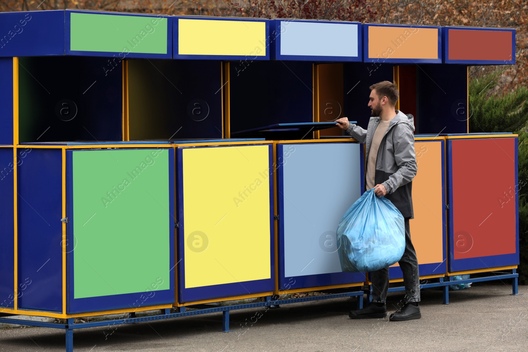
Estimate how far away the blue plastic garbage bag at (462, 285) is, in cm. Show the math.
Opposite edges: (448, 286), (471, 283)
Physical size ~ 24.7 cm
Apparent size = sqrt((471 - 448)**2 + (286 - 283)**2) = 23 px
Focal length ~ 1330 px
Distance = focal length * physical size / apparent size = 1330 * 24.7 / 23 = 1428.3 cm
